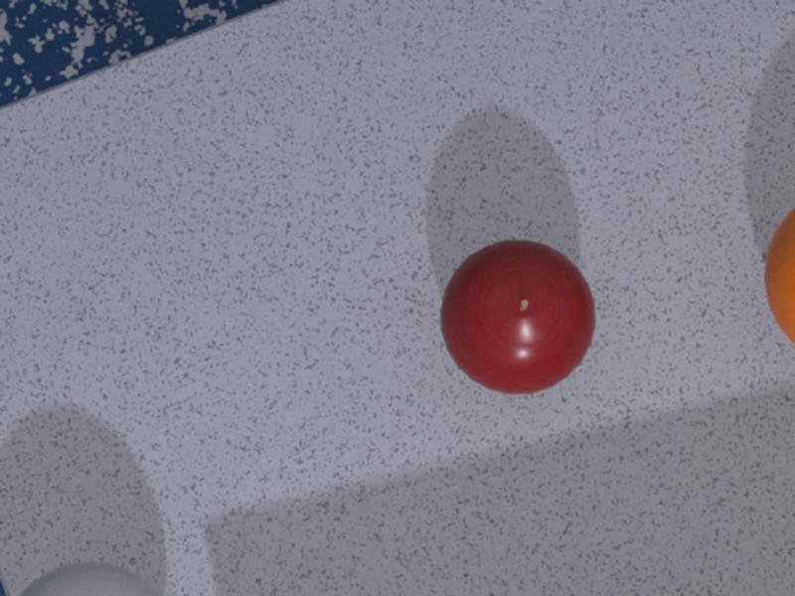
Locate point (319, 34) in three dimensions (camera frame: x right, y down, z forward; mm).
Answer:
(-33, -112, 705)

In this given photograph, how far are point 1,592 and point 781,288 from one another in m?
0.97

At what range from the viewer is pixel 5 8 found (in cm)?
151.3

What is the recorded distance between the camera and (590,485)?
0.68m

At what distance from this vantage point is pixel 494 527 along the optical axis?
0.68m

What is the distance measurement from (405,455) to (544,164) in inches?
5.31

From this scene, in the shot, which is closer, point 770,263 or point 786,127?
point 770,263

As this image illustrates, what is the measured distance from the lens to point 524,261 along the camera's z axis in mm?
638

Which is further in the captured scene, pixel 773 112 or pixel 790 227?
pixel 773 112

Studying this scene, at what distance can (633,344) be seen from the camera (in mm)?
685

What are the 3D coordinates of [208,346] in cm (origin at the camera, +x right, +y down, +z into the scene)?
(-7.8, 2.0, 68.6)

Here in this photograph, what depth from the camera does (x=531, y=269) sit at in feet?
2.09

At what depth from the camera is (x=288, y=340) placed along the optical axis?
686 millimetres

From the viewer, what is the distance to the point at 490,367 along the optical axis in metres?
0.64

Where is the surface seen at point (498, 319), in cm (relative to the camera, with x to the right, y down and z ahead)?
(3.8, 0.8, 63.1)

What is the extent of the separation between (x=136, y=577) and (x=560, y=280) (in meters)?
0.20

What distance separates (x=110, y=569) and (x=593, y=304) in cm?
21.2

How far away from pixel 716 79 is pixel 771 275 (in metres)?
0.10

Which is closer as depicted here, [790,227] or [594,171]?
[790,227]

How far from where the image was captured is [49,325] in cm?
68.7
